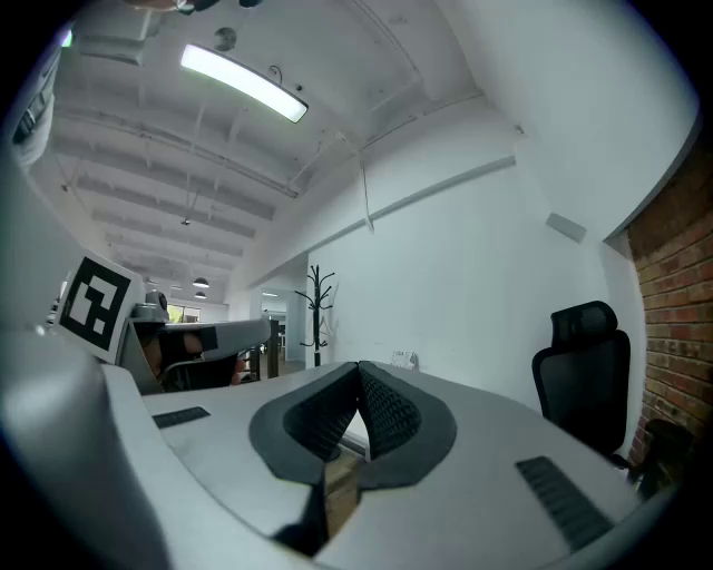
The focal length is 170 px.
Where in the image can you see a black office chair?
(585, 369)

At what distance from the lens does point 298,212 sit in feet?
8.961

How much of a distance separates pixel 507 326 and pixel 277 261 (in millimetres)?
3194

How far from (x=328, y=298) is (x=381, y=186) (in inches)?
48.91

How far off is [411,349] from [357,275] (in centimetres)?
78.5

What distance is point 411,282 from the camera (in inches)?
45.84

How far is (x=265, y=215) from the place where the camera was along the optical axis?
3.654m

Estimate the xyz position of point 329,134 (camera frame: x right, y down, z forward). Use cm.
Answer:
(-32.9, -186.5, 176.9)

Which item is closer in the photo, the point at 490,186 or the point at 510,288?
the point at 510,288

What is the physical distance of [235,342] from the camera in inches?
4.97

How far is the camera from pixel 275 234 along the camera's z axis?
3358mm

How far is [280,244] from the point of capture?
3.048 meters

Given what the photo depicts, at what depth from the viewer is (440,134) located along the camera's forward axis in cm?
108.2

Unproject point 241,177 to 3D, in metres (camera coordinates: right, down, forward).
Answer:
(-2.112, -1.890, 2.515)

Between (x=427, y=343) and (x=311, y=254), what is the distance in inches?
68.94

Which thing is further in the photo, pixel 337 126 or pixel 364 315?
pixel 337 126

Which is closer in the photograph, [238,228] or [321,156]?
[321,156]

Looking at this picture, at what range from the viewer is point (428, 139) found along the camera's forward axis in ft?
3.804
